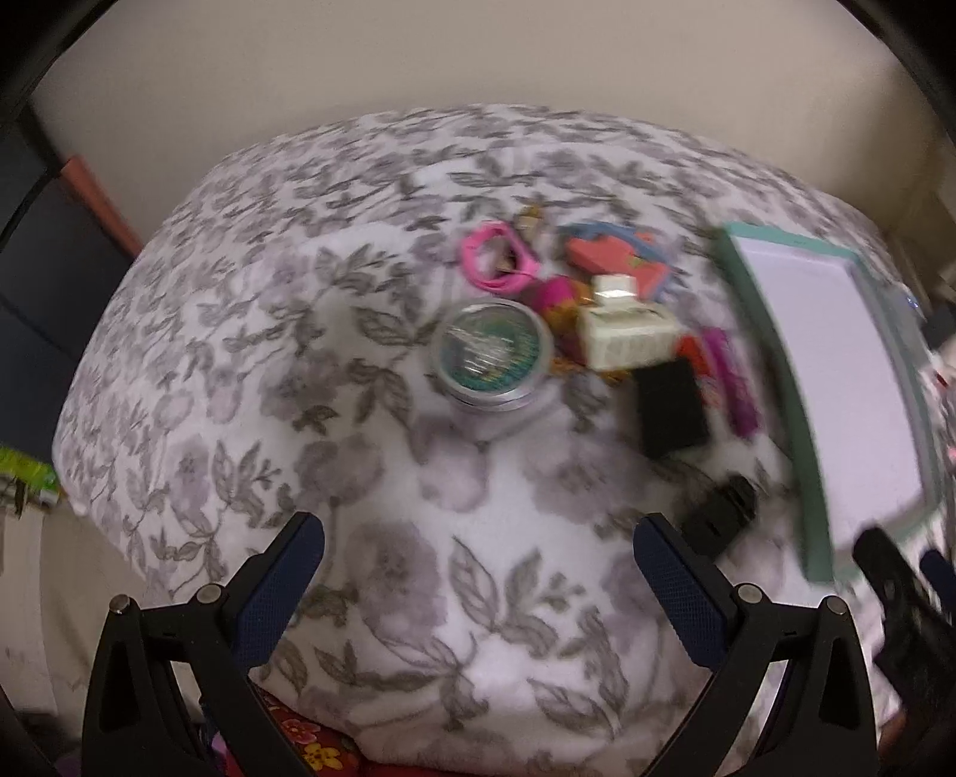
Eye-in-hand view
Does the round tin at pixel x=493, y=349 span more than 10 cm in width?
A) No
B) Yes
A
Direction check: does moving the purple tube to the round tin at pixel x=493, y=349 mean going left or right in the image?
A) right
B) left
B
